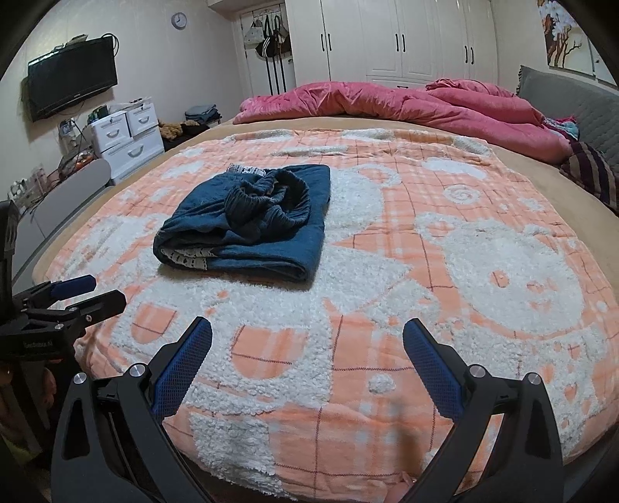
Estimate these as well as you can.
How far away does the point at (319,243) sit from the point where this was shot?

9.5 inches

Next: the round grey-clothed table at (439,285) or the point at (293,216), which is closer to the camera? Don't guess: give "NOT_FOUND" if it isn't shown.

NOT_FOUND

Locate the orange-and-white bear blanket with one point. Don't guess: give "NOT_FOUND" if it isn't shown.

(464,271)

